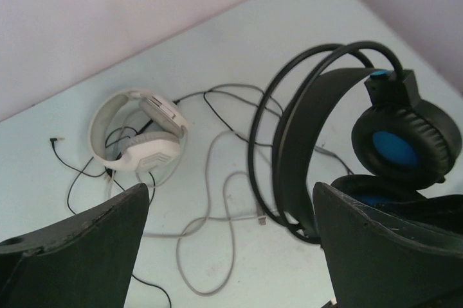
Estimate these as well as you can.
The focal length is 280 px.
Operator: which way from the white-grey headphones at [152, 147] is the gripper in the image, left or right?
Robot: right
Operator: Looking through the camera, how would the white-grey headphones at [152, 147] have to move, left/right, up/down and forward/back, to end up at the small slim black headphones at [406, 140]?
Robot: 31.4 cm to the right, 0.0 cm up and 25.4 cm back
